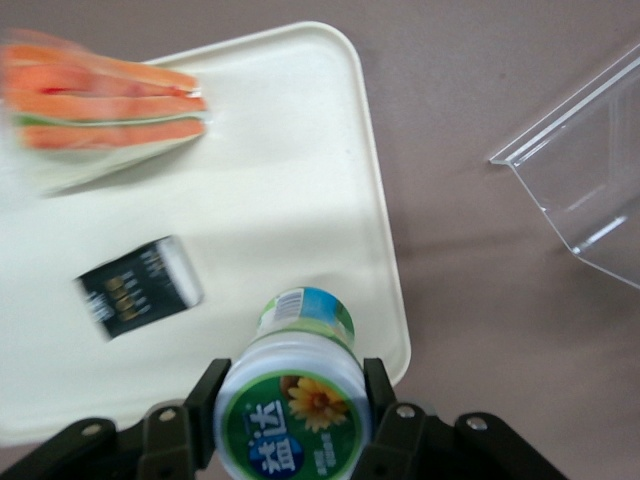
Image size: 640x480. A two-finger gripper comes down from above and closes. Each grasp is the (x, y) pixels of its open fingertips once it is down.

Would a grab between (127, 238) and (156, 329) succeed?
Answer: Yes

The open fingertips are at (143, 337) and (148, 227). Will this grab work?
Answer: Yes

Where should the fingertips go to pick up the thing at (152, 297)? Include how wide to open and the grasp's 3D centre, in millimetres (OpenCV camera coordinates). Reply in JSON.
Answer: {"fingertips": [[124, 238], [167, 326]], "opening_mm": 75, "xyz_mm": [-136, 33, 294]}

